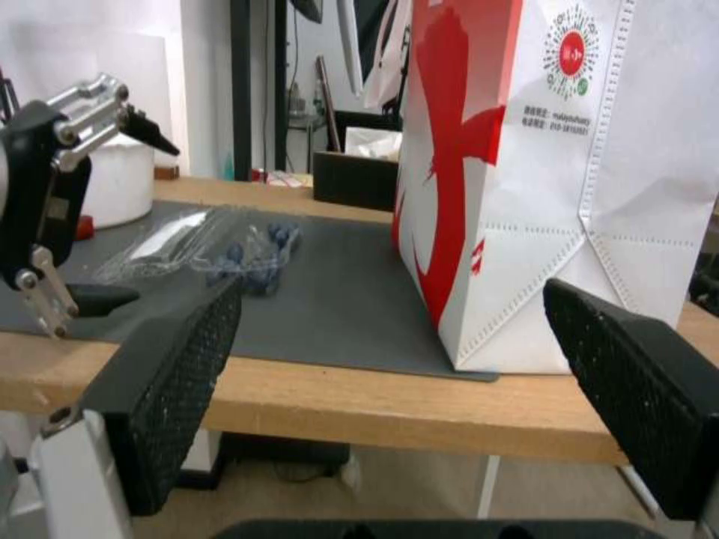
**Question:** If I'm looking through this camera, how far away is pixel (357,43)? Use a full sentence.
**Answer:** The z-distance from the camera to pixel (357,43) is 1267 millimeters.

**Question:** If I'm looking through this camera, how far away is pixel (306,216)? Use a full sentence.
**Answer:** The z-distance from the camera to pixel (306,216) is 667 millimeters.

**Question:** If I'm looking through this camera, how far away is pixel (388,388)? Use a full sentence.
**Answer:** The z-distance from the camera to pixel (388,388) is 267 millimeters.

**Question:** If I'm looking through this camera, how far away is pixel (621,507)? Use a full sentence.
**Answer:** The z-distance from the camera to pixel (621,507) is 1251 millimeters.

